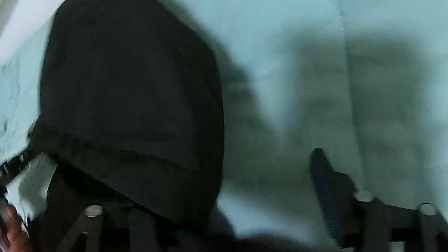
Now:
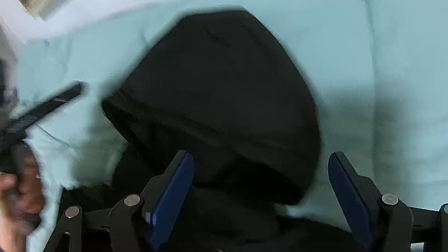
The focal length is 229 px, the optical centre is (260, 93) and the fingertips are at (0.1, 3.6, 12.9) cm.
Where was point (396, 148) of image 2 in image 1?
[395, 111]
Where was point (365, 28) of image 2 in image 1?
out of view
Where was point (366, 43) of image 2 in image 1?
out of view
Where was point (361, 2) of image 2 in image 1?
out of view
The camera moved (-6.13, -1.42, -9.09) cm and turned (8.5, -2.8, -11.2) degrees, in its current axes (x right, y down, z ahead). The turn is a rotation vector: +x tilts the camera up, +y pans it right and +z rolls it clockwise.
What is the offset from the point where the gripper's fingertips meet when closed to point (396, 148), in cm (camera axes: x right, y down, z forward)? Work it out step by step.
Same point in image 1: (395, 111)
Lens distortion: too large to triangulate
Depth by eye ≈ 20.3 cm
Right of the camera ≈ 14.2 cm
Down from the camera ≈ 5.7 cm
From the fingertips = (right, down, depth) − fingertips = (14.2, 5.7, 20.3) − (0.1, 3.6, 12.9) = (14.1, 2.1, 7.4) cm
Would closing now pinch that exact spot? no
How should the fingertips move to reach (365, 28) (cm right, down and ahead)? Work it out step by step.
Same point in image 1: out of view, so can't triangulate
Depth by eye ≈ 25.0 cm
Right of the camera ≈ 12.8 cm
Down from the camera ≈ -8.0 cm
From the fingertips = (right, down, depth) − fingertips = (12.8, -8.0, 25.0) − (0.1, 3.6, 12.9) = (12.7, -11.6, 12.1) cm
Would closing now pinch that exact spot? no
